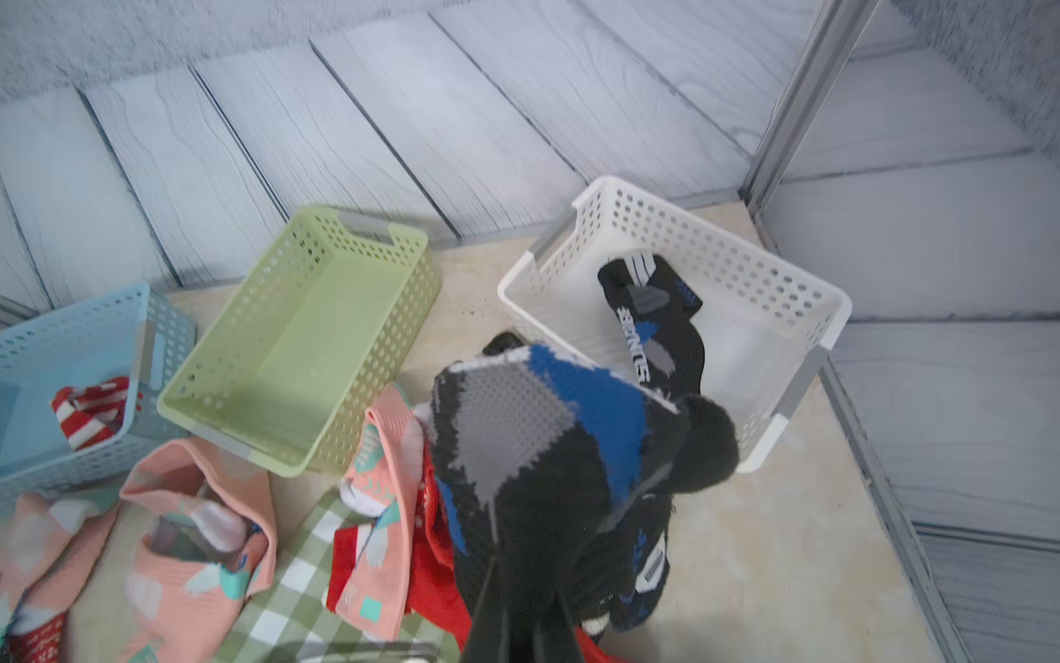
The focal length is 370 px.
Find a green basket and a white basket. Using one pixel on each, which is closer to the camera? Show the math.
Green basket: at (303, 348), depth ≈ 49.6 cm
White basket: at (770, 319), depth ≈ 43.1 cm
Comparison: 43.1 < 49.6
Answer: white basket
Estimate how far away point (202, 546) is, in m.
0.380
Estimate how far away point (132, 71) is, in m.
0.388
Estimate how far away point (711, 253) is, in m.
0.431
